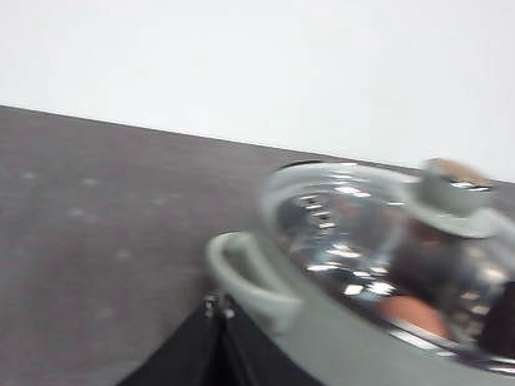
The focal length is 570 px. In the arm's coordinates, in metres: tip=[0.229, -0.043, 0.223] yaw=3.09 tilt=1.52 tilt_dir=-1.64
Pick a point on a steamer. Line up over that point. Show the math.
Steamer: pixel (347, 362)
Going straight down, the gripper lands: below the image
Gap right in the image: about 0.099 m
Gap up in the image: about 0.136 m
Image right, in the arm's axes = (cos(yaw), sin(yaw)) = (cos(3.09), sin(3.09)) = (-0.999, 0.052)
Image up, in the arm's axes = (-sin(yaw), cos(yaw)) = (-0.052, -0.999)
Move = gap right * image right + gap up * image up = 0.099 * (-0.999, 0.052) + 0.136 * (-0.052, -0.999) = (-0.106, -0.131) m
Goal = tip + move = (0.229, -0.043) + (-0.106, -0.131) = (0.123, -0.174) m
Distance to move = sqrt((-0.106)^2 + (-0.131)^2) = 0.169 m
Lined up to begin with (within 0.02 m)? 0.169 >= 0.02, so no
